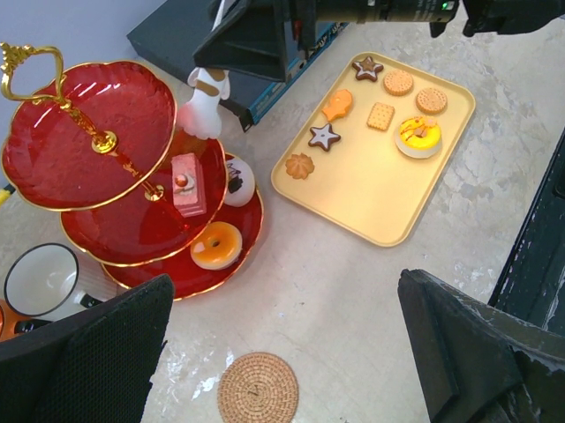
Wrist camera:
To slide the white mug until it touches the glazed donut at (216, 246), which way, right or left, must the white mug be pushed as seen in the image?
Answer:
right
If the image were rotated by four quarter turns, would the white mug sit on the left or right?
Answer:
left
To close the horizontal gap between the glazed donut and the gripper by moving only the gripper, should it be shifted left or right?
Answer:
left
